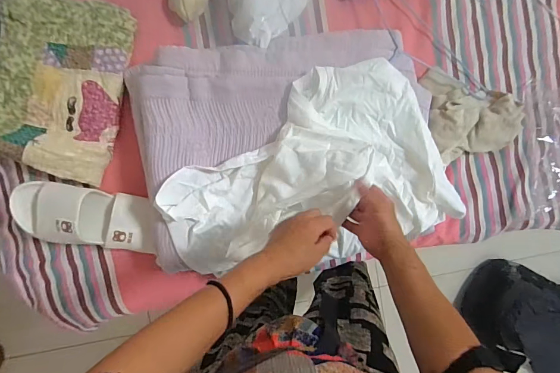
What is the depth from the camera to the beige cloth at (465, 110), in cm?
71.3
